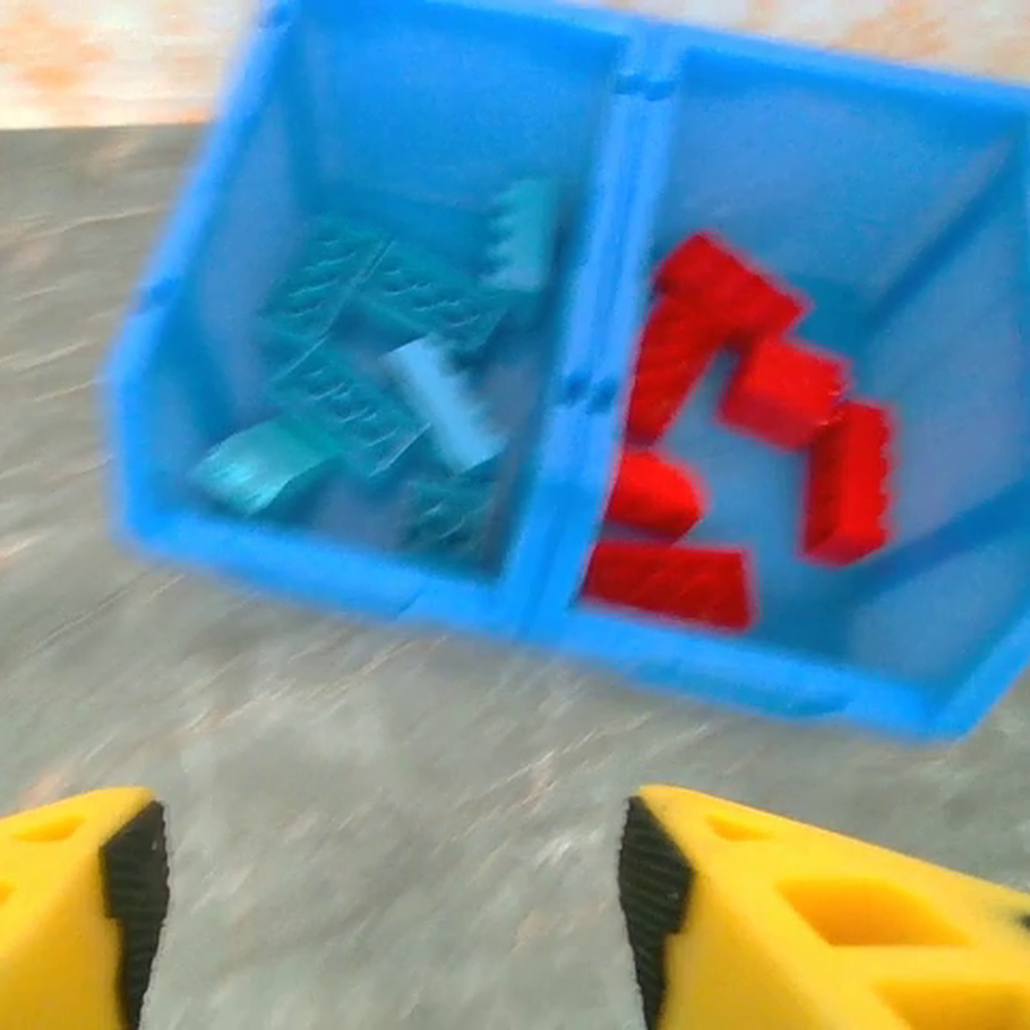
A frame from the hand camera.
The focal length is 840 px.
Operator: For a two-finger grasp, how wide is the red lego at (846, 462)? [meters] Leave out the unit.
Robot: 0.031
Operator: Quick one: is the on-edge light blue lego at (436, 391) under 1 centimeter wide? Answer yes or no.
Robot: no
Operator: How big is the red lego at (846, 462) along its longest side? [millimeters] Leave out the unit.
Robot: 68
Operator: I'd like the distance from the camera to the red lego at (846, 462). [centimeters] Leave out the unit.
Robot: 34.2
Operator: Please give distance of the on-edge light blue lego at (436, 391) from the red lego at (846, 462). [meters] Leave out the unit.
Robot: 0.171
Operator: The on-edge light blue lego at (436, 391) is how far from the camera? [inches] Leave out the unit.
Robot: 13.8
